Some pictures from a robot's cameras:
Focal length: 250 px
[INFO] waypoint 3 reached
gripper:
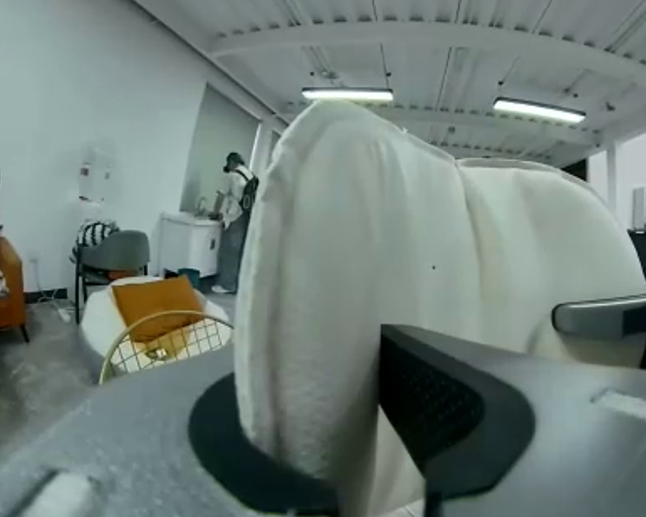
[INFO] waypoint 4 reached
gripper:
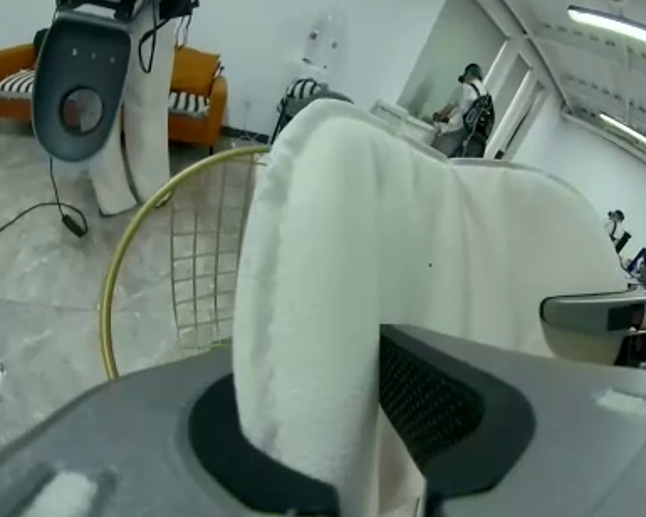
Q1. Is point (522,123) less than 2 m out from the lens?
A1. no

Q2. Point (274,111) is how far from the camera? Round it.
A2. approx. 2.1 m

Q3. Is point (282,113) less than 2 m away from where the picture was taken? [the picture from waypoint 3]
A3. no

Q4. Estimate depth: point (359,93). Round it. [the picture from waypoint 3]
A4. approx. 2.6 m

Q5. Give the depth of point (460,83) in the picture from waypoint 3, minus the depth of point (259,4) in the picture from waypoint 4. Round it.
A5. 1.0 m

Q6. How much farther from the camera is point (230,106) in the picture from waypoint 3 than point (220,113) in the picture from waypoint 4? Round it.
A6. 1.8 m

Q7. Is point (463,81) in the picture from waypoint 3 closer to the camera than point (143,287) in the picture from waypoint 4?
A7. no

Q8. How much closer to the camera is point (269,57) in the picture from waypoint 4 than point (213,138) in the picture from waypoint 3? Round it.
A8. 1.4 m

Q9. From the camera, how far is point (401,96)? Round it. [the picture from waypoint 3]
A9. approx. 3.0 m

